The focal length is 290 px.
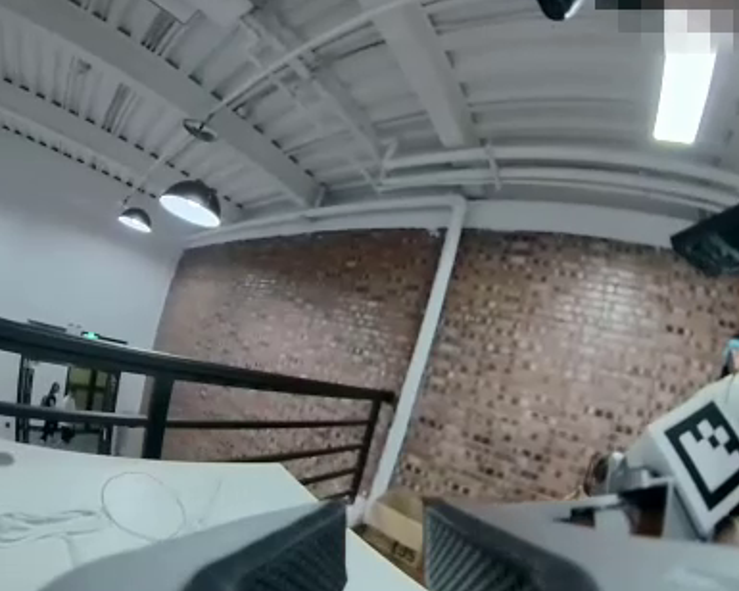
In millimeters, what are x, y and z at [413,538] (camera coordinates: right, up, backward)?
(247, -1315, -1215)

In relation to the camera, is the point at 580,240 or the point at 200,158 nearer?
the point at 580,240

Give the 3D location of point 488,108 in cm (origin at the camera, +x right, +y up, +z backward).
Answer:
(76.5, 126.9, -174.7)

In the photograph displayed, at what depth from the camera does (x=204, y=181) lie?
3.761 meters

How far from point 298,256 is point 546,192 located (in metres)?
2.397

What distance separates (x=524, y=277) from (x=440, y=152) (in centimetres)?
98.9

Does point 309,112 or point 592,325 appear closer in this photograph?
point 592,325

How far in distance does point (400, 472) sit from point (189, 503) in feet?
5.492

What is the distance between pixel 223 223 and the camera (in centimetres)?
424.8

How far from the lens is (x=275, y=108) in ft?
7.464

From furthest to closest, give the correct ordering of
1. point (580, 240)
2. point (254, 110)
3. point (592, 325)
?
1. point (254, 110)
2. point (580, 240)
3. point (592, 325)

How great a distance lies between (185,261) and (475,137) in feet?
17.120

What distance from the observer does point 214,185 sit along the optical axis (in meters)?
3.846

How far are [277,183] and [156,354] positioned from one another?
2493mm

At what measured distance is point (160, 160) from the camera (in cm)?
314.1

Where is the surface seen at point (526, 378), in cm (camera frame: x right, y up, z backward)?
(97.1, -48.2, -158.3)

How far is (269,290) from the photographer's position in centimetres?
320.4

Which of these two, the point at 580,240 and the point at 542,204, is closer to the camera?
the point at 580,240

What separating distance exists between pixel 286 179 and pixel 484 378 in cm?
260.3

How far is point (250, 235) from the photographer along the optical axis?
3835mm

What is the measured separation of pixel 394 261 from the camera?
242.8cm

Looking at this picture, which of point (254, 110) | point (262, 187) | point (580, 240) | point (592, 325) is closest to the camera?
point (592, 325)

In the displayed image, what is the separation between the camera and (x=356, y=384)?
2.183 metres
